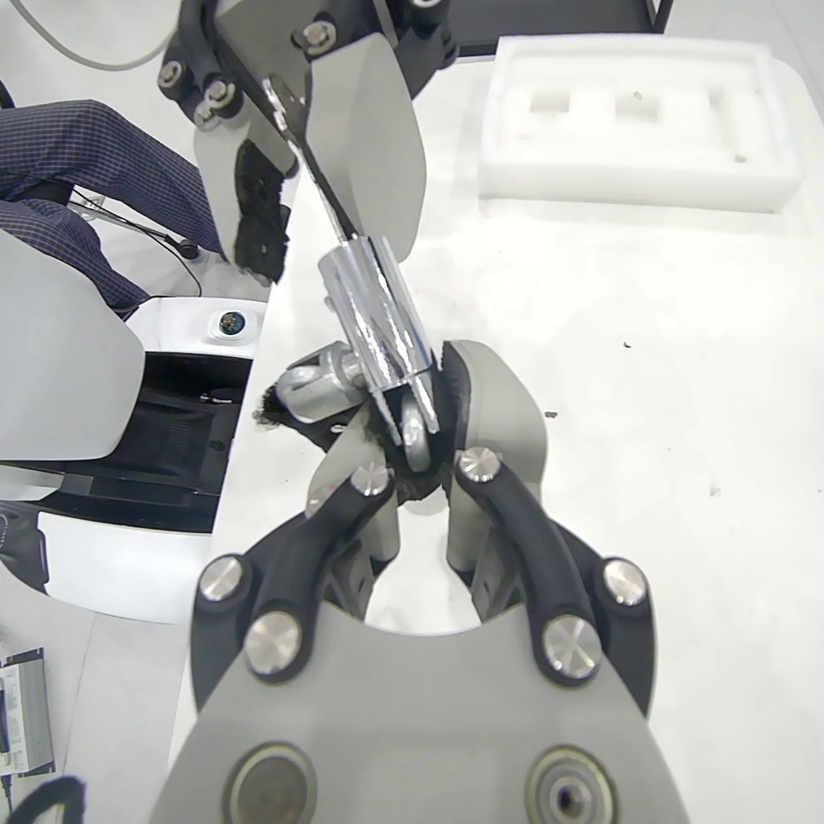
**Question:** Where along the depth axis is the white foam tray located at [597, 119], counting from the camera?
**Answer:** Approximately 39.2 centimeters.

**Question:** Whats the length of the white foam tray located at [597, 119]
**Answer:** Approximately 30.2 centimeters.

